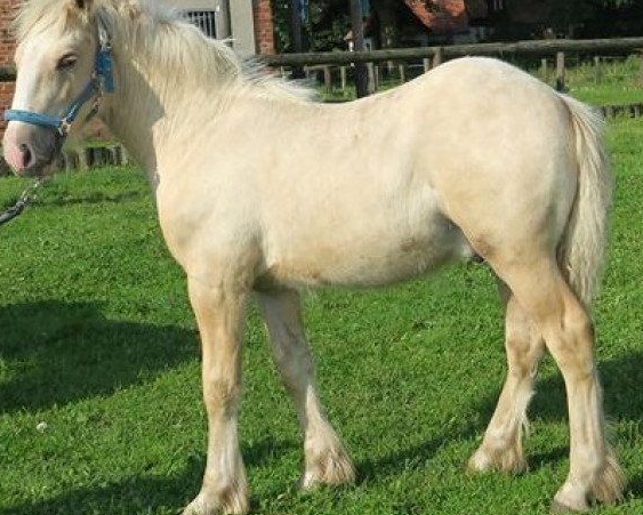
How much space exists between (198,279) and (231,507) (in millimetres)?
949

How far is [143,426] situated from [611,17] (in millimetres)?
49171

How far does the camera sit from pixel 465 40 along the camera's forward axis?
57.7 m

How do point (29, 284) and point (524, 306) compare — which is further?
point (29, 284)

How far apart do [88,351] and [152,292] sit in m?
1.29

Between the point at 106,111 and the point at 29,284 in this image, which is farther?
the point at 29,284

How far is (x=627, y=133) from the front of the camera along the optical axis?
49.4 ft

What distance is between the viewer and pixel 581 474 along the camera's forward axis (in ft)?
13.3

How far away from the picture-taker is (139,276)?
8.57 meters

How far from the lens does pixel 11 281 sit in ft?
28.1

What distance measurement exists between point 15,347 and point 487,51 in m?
10.1

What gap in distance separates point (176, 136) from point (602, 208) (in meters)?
1.74

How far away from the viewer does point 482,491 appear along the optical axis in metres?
4.40

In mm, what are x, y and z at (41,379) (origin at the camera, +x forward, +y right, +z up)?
(6370, -1671, -730)

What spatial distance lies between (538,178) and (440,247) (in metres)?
0.48

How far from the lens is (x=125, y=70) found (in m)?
4.43

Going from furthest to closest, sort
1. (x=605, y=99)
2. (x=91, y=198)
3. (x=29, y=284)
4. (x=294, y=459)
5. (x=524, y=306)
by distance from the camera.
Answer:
(x=605, y=99)
(x=91, y=198)
(x=29, y=284)
(x=294, y=459)
(x=524, y=306)

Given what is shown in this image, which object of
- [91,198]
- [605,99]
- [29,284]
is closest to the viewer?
[29,284]

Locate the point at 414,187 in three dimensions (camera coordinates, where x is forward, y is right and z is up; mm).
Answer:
(3996, 347, 261)

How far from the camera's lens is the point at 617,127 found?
15.8 metres

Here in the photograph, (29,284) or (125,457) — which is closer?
(125,457)

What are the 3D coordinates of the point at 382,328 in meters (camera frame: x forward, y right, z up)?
(6.94, 0.39, -0.46)

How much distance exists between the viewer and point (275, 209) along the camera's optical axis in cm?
414
